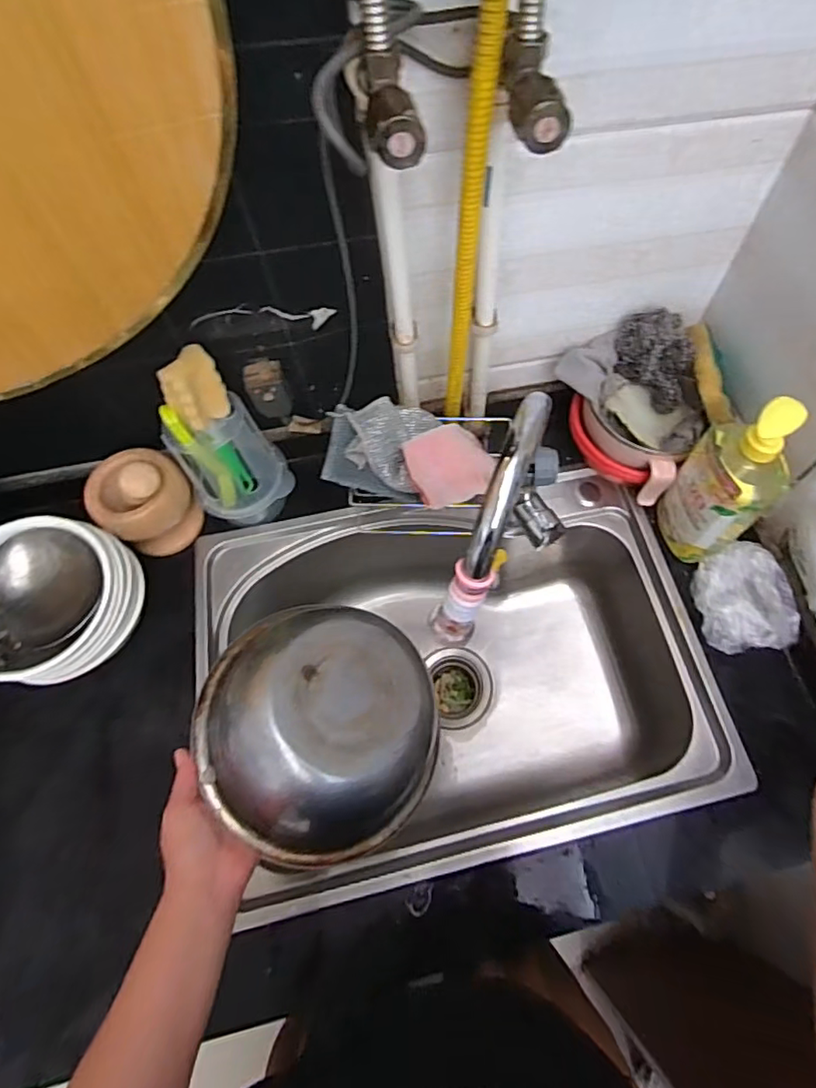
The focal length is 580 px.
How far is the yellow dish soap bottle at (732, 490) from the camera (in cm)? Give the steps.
Endpoints: (800, 403), (669, 551)
Actual span ~ 21.9 cm
Span in pixels = sqrt((800 - 669)**2 + (551 - 403)**2) = 198 px
Distance = focal length * actual span / span in pixels = 580 * 21.9 / 198 = 64.2 cm
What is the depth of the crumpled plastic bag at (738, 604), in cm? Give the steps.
Endpoints: (742, 541), (742, 653)
Actual span ~ 13.3 cm
Span in pixels = 653 - 541 = 112 px
Distance = focal length * actual span / span in pixels = 580 * 13.3 / 112 = 68.9 cm
